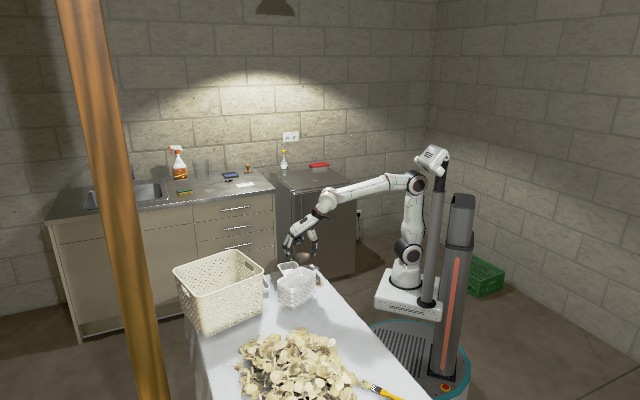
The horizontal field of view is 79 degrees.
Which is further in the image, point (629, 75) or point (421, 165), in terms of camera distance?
point (629, 75)

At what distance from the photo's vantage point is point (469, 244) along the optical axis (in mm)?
1739

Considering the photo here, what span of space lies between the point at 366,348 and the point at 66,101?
8.248 ft

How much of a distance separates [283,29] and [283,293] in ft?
7.31

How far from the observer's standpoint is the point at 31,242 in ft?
9.15

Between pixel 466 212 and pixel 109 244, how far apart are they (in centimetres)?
139.5

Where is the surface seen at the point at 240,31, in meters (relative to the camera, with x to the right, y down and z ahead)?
(-0.600, -1.271, 2.927)

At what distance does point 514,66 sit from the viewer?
2.92 meters

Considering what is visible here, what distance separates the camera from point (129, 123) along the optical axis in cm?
280.9

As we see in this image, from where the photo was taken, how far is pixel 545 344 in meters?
2.59

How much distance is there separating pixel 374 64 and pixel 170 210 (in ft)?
7.10

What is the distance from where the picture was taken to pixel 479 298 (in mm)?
3076

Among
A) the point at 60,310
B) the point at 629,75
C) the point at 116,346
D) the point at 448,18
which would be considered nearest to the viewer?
the point at 629,75

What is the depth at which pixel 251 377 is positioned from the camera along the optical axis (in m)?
1.30

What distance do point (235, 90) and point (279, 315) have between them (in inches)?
78.38

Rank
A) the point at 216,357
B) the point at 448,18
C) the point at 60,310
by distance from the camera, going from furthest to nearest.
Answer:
the point at 448,18 → the point at 60,310 → the point at 216,357

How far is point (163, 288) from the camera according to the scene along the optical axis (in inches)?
106.38

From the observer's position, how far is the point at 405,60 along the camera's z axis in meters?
3.60

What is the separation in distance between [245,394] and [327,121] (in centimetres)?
259.0

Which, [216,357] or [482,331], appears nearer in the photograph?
[216,357]

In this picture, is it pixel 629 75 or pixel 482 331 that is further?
pixel 482 331

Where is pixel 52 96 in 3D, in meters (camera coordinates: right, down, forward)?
(-1.771, -0.685, 2.569)

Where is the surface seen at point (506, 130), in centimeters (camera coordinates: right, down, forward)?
(147.2, -54.9, 306.4)
